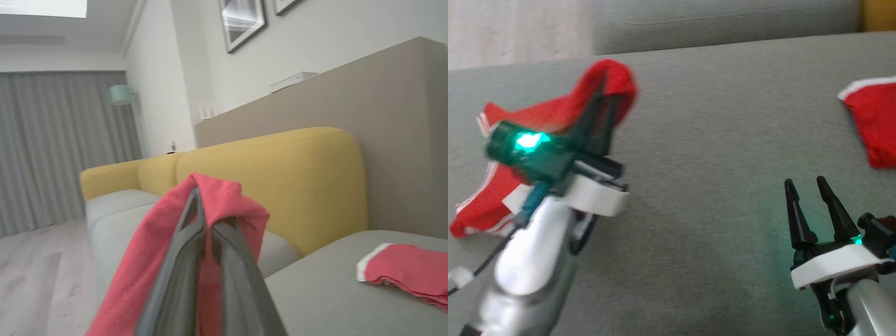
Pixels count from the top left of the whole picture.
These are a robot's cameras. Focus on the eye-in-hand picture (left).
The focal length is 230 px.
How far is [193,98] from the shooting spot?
6.464ft

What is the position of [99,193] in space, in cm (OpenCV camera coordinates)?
(-141.8, 29.0, 249.1)

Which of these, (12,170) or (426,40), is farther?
(12,170)

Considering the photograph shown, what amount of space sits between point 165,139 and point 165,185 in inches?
35.61

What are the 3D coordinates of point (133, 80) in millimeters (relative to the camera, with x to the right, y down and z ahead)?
(-1299, -1257, 3224)

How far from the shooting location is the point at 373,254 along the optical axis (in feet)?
1.440

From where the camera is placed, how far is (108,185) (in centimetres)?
252.6

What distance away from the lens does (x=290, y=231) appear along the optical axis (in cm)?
78.4

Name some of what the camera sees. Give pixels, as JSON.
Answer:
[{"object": "red cloth", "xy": [212, 200]}]

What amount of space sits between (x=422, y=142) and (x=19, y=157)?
3805 mm

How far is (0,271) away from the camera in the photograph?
5.070 ft

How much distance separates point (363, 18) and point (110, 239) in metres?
1.474

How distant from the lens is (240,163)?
38.45 inches

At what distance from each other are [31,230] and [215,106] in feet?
9.344

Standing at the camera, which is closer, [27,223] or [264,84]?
[264,84]

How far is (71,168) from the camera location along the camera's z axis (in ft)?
9.975

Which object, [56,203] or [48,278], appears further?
[56,203]

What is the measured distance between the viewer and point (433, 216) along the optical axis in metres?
0.725
